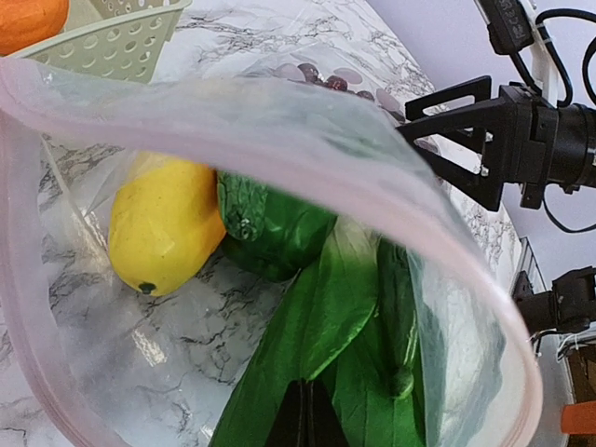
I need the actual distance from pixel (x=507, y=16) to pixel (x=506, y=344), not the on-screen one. Roughly 41.6 cm.
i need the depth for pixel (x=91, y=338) Roughly 14.3 cm.
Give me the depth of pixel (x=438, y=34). Roughly 50.6 cm.
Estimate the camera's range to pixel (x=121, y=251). Roughly 13.2 cm.
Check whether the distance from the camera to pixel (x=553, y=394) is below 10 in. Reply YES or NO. NO.
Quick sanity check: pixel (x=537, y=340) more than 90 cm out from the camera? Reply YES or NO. NO.
